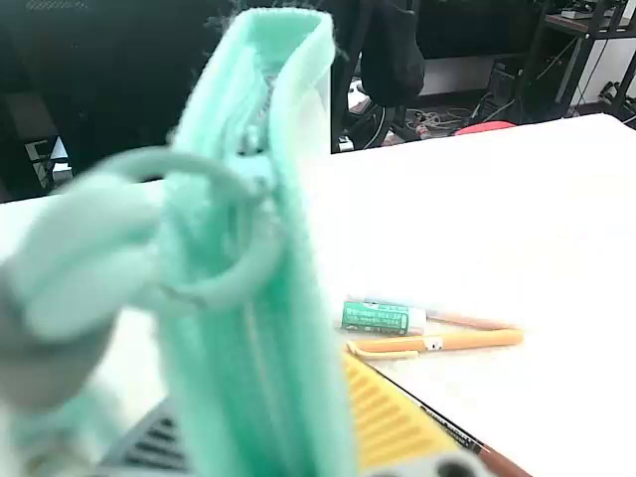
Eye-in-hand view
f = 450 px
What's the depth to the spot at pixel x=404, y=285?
37 cm
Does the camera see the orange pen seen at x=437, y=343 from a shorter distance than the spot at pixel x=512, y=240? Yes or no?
yes
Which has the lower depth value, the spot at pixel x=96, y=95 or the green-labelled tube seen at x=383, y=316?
the green-labelled tube seen at x=383, y=316
